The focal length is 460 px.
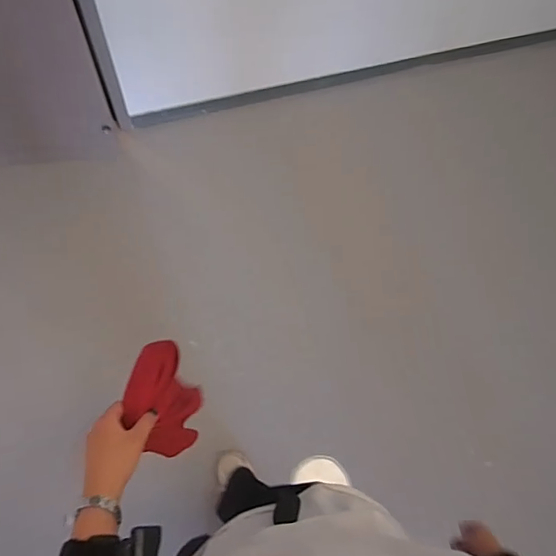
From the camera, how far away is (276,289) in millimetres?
1583

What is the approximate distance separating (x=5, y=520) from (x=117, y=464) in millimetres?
1226

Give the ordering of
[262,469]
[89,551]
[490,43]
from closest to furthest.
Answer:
[89,551] → [262,469] → [490,43]

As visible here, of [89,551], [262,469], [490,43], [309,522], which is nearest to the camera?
[89,551]

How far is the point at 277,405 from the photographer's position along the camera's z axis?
155.0 cm

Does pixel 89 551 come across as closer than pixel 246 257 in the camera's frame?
Yes

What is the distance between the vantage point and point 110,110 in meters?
1.805

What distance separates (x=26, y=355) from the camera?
1531 millimetres

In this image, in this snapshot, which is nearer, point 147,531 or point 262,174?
point 147,531

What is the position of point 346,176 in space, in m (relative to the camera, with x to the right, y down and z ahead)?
(0.214, -0.317, 1.431)

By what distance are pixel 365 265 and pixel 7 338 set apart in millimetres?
1200

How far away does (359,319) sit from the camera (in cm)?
143.8

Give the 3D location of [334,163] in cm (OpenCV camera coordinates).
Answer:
(18.1, -36.4, 145.5)

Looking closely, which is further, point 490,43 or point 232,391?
point 490,43

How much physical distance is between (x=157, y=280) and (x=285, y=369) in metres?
0.556

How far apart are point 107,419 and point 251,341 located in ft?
3.557

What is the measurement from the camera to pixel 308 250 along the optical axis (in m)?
1.529

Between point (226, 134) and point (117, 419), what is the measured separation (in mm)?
1240

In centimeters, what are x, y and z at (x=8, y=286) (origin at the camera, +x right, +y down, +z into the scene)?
(-91.9, 2.9, 155.5)

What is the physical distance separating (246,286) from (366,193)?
524 millimetres

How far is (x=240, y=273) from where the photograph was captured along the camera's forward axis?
161.8cm

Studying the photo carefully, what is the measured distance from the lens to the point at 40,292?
5.217 ft

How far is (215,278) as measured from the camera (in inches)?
64.38
